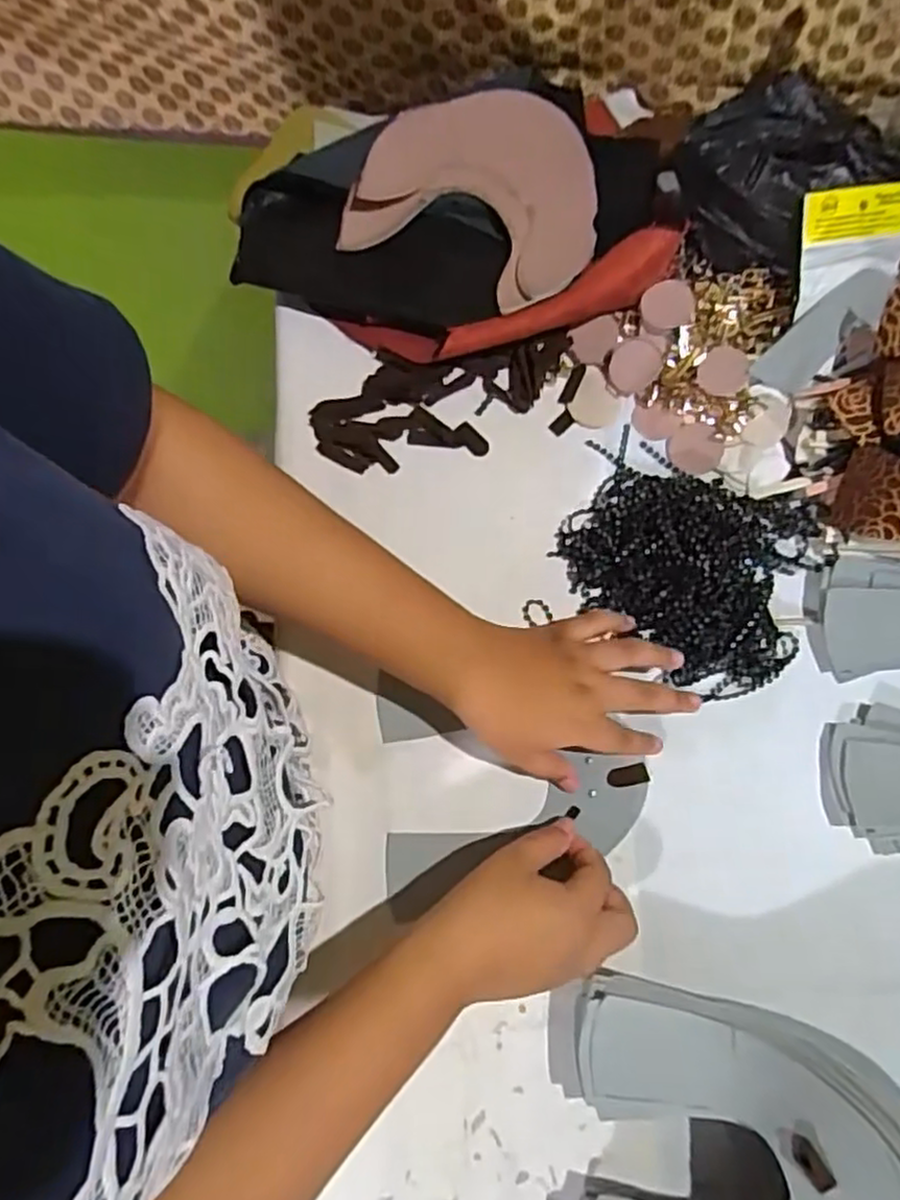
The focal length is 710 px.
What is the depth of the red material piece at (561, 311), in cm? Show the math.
Endpoints: (351, 340), (681, 238)
True size ≈ 23.0 cm
Size in the image = √((681 − 351)² + (340 − 238)²) = 345 px
Depth = focal length × true size ÷ size in the image = 710 × 23.0 ÷ 345 = 47.3 cm
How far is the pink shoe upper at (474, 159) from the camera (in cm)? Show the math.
Endpoints: (342, 209), (597, 209)
True size ≈ 17.6 cm
Size in the image = 597 − 342 = 255 px
Depth = focal length × true size ÷ size in the image = 710 × 17.6 ÷ 255 = 49.0 cm
